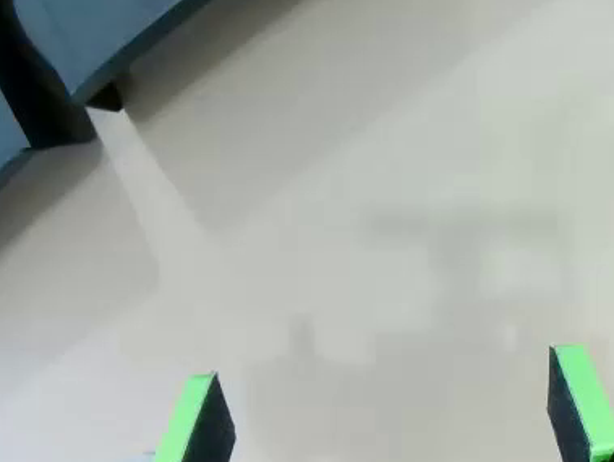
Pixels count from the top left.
Q1. How far away from the viewer does the point at (x=13, y=438) sit in m?
A1. 0.297 metres.

Q2. The point at (x=541, y=333) is how far from the camera in m?
A2. 0.227 metres.

Q3. Could you tell me how far apart the point at (x=261, y=128) and the point at (x=149, y=282) really are in m?
A3. 0.090 metres.

Q4. For the log: distance between the point at (x=86, y=119) and the point at (x=541, y=333) in m?
A4. 0.244 metres.

Q5. please estimate depth for the point at (x=261, y=128)
In m, please.
A5. 0.265 metres.

